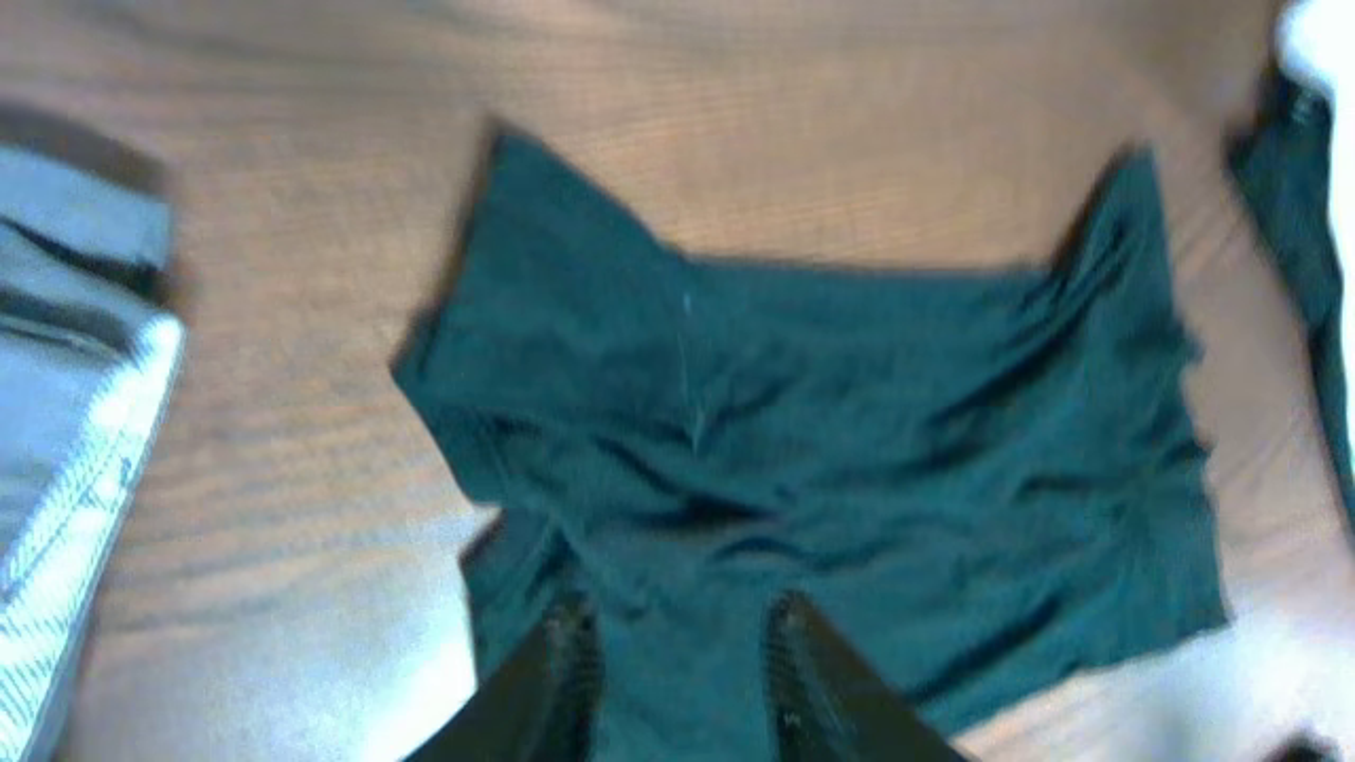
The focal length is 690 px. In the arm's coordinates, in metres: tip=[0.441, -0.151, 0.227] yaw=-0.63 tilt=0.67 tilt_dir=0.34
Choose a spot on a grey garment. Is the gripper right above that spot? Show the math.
Grey garment: pixel (92, 341)
Going straight down, the gripper lands at: (469, 493)
Offset right in the image ≈ -0.120 m
Offset up in the image ≈ 0.052 m
Image right, in the arm's axes = (cos(yaw), sin(yaw)) = (cos(-0.63), sin(-0.63)) = (0.808, -0.589)
Image up, in the arm's axes = (-sin(yaw), cos(yaw)) = (0.589, 0.808)
Move = offset right × image right + offset up × image up = -0.120 × (0.808, -0.589) + 0.052 × (0.589, 0.808) = (-0.066, 0.113) m
Goal = tip + move = (0.441, -0.151) + (-0.066, 0.113) = (0.375, -0.038) m
Distance to move = √((-0.066)² + 0.113²) = 0.131 m
Lined up (within 0.02 m)? 0.131 ≥ 0.02, so no
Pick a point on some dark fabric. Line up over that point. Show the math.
Dark fabric: pixel (892, 443)
Going straight down, the gripper lands at: (469, 493)
Offset right in the image ≈ 0.234 m
Offset up in the image ≈ 0.023 m
Image right, in the arm's axes = (cos(yaw), sin(yaw)) = (cos(-0.63), sin(-0.63)) = (0.808, -0.589)
Image up, in the arm's axes = (-sin(yaw), cos(yaw)) = (0.589, 0.808)
Move = offset right × image right + offset up × image up = 0.234 × (0.808, -0.589) + 0.023 × (0.589, 0.808) = (0.203, -0.119) m
Goal = tip + move = (0.441, -0.151) + (0.203, -0.119) = (0.644, -0.270) m
Distance to move = √(0.203² + (-0.119)²) = 0.235 m
Lined up already (within 0.02 m)? 0.235 ≥ 0.02, so no
